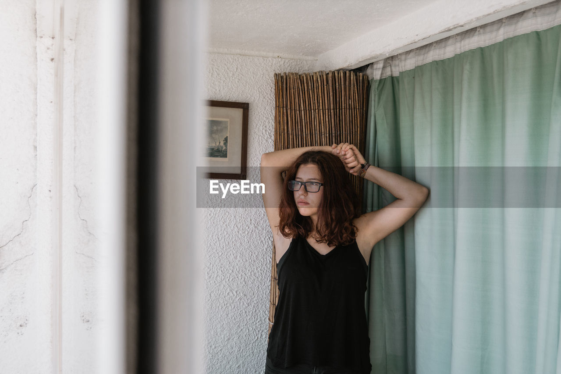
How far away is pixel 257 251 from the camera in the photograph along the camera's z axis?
86.6 inches

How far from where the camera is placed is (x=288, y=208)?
67.8 inches

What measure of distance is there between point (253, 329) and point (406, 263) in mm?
963

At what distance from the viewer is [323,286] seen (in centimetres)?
160

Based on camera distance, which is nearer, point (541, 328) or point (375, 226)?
point (541, 328)

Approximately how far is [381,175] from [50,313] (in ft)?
5.24

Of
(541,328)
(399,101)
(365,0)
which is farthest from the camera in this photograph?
(399,101)

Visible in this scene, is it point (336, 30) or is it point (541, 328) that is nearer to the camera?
point (541, 328)

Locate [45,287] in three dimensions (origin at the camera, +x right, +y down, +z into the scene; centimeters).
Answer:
(-15, 6, 25)

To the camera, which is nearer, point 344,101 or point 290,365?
point 290,365

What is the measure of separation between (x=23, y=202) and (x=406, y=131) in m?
1.69

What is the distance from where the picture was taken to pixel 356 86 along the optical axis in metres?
1.96

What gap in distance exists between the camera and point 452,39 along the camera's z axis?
60.2 inches

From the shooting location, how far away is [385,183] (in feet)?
5.60

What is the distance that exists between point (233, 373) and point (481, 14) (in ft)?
6.77

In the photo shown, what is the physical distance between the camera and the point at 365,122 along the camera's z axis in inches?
78.7

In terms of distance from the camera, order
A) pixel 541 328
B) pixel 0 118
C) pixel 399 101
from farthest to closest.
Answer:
pixel 399 101 > pixel 541 328 > pixel 0 118

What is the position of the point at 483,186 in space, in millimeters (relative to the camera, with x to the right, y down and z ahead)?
(737, -2, 1404)

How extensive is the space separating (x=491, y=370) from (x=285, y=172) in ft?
3.89

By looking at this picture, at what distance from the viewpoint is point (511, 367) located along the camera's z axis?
1.28m

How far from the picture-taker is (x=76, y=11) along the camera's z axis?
20 cm

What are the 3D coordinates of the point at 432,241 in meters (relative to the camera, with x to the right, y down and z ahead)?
(0.63, 0.23, 1.61)

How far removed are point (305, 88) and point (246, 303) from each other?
48.4 inches
